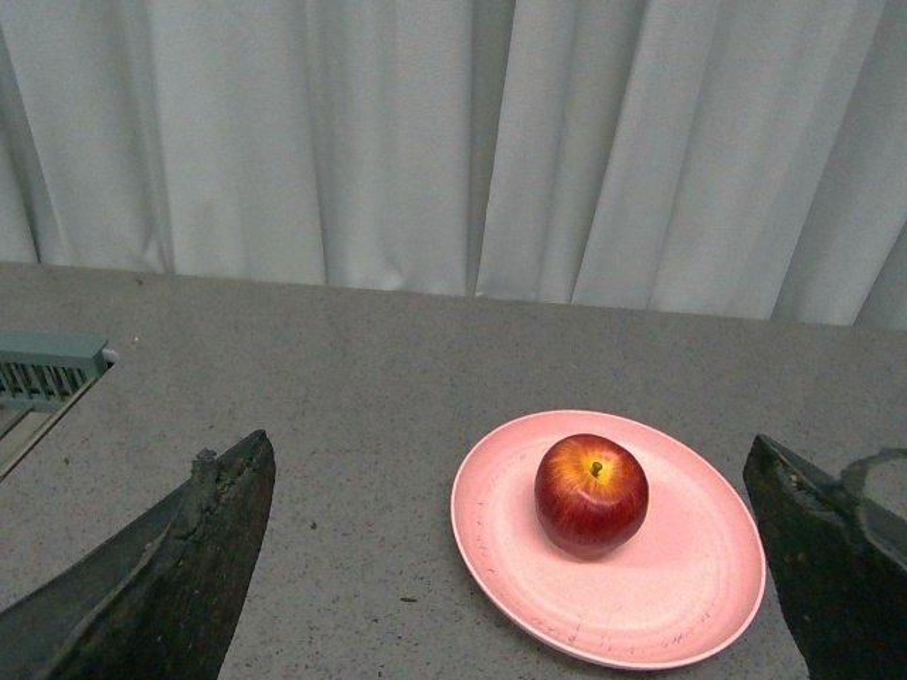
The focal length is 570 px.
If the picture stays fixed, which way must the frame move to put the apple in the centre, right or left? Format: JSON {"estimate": "right"}
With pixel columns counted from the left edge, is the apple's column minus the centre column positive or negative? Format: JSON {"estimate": "positive"}
